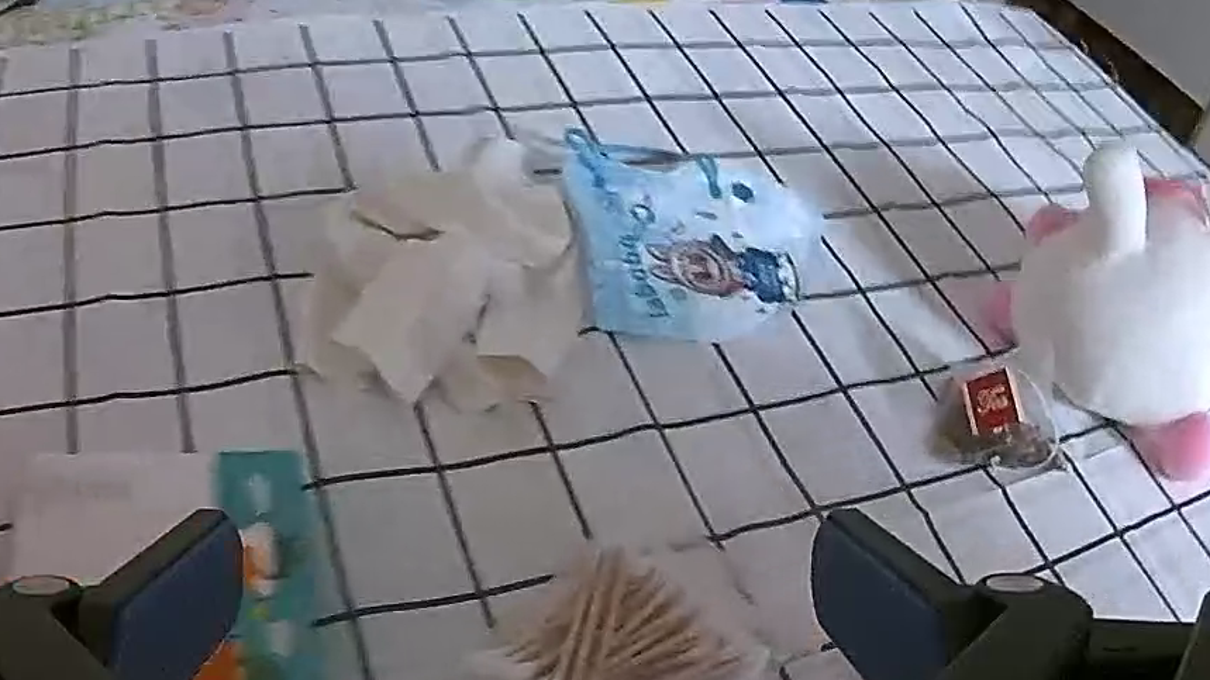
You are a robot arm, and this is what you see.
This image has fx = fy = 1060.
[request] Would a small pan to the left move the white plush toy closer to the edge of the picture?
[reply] Yes
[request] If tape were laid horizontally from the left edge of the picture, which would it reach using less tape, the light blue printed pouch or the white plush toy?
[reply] The light blue printed pouch
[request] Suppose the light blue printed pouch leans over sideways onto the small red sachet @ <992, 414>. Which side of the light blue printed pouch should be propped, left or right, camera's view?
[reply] Right
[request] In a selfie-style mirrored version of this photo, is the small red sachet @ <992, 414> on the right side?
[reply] No
